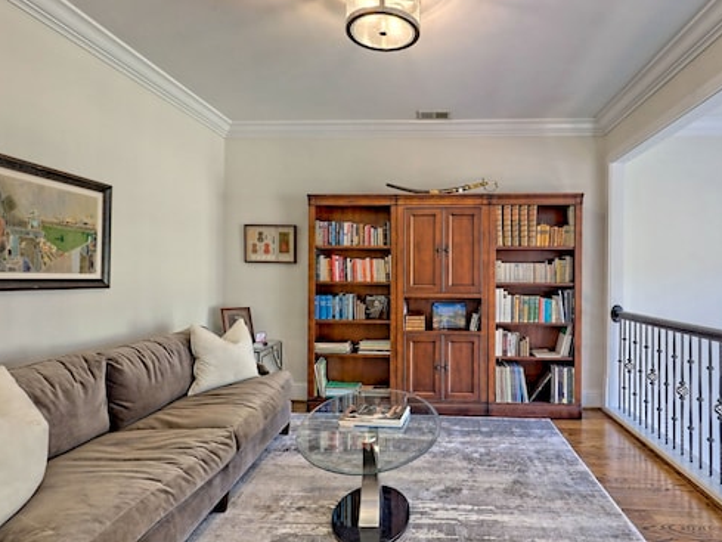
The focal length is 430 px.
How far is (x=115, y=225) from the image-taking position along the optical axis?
115 inches

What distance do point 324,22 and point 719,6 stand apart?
2058mm

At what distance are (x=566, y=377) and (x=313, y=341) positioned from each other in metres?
2.19

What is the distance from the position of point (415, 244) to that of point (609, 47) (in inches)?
76.3

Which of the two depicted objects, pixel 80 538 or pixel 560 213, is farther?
pixel 560 213

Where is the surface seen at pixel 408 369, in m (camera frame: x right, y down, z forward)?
(0.42, 0.85, 3.65)

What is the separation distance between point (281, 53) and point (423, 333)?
236cm

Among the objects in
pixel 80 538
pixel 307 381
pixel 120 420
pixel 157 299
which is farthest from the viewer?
pixel 307 381

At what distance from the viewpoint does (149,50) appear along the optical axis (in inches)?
113

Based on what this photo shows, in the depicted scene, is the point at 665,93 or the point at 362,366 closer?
the point at 665,93

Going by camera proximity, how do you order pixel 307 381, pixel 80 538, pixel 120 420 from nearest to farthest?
pixel 80 538 < pixel 120 420 < pixel 307 381

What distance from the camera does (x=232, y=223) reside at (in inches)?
168

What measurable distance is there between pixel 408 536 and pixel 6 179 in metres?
2.53

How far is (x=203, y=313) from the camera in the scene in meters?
3.97

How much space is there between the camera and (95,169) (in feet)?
9.04

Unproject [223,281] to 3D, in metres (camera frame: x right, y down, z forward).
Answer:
(-1.31, 0.10, 4.28)

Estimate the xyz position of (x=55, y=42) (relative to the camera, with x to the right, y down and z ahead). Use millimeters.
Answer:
(-1645, -1244, 2463)

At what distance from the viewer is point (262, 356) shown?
370cm

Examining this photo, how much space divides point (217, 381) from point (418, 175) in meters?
2.48

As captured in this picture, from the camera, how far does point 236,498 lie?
7.68 feet

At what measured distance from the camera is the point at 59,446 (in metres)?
1.96

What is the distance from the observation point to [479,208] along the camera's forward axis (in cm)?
356

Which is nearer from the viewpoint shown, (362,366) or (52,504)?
(52,504)
